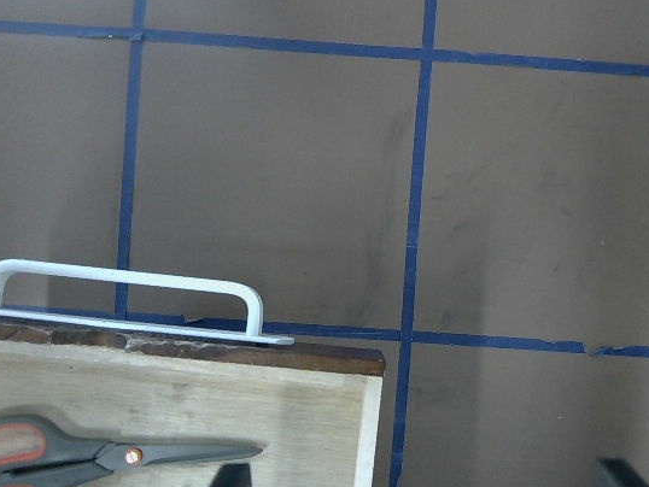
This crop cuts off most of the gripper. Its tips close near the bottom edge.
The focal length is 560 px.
<question>What is the fingertip distance to the handle near (x=3, y=269) in cm?</question>
<answer>29.5cm</answer>
<question>Relative to the gripper, is the scissors near (x=40, y=462) on the left?</question>
<answer>yes</answer>
<question>how far forward must the claw go to be level with the scissors near (x=40, y=462)
(in cm)</question>
<answer>18.5cm</answer>
<question>is the blade near (x=117, y=456) more right than the gripper fingers</question>
<answer>no</answer>
<question>Along the gripper's axis, how far is the blade near (x=117, y=456) ahead of the jaws in cm?</question>
<answer>19.0cm</answer>
